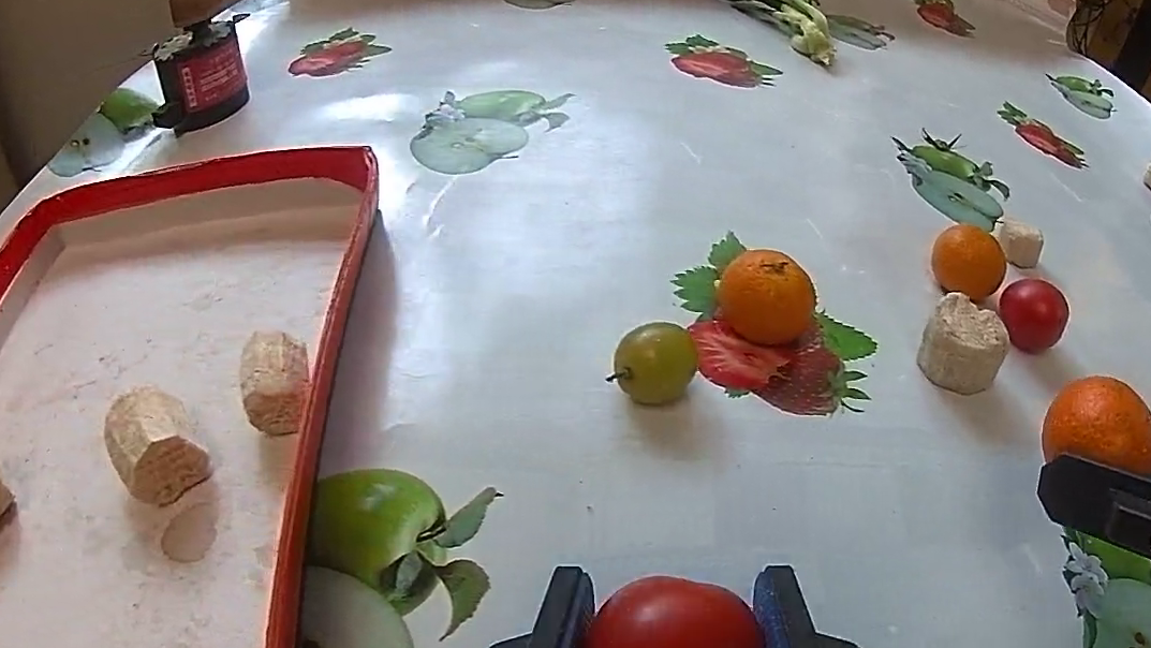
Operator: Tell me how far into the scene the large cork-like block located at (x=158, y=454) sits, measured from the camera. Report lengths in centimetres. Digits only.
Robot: 15.2
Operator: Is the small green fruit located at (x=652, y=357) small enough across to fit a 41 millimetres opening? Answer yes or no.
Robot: yes
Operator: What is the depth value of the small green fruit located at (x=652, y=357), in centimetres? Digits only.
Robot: 20.6
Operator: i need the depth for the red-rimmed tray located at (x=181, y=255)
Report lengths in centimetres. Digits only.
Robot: 23.1
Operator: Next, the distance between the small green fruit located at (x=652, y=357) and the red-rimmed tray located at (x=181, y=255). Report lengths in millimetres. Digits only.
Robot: 222
